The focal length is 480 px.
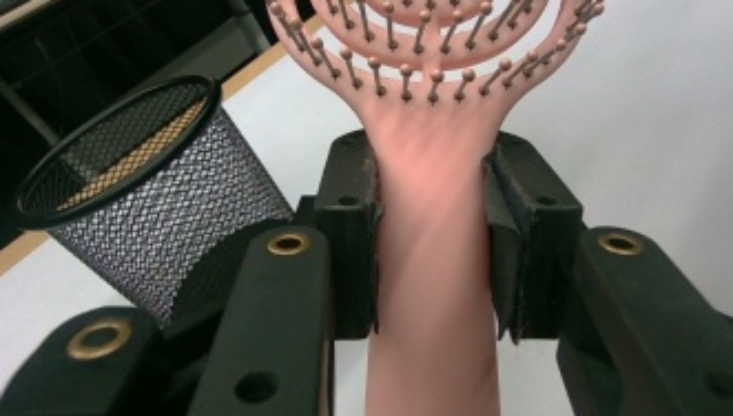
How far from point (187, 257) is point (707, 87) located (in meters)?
0.254

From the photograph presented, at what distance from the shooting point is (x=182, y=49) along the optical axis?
1.699 m

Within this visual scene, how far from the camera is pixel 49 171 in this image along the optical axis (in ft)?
0.686

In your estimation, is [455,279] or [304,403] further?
[455,279]

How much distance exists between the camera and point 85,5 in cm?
96.4

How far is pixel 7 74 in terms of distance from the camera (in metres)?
1.366

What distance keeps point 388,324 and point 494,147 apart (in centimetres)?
4.2

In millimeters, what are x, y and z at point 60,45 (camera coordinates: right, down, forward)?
(-923, -494, 1489)

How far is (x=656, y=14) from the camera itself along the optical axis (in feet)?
0.943

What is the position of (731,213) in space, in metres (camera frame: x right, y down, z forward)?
(0.140, 0.002, 0.174)

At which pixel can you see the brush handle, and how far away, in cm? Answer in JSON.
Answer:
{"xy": [430, 290], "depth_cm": 9.1}

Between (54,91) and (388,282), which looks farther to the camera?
(54,91)

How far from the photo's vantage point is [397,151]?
9.6 centimetres

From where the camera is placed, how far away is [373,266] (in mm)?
82

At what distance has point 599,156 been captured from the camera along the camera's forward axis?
8.74 inches

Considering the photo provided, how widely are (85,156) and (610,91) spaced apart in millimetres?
263

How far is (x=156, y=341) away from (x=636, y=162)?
21.3 centimetres

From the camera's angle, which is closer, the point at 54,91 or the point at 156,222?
the point at 156,222
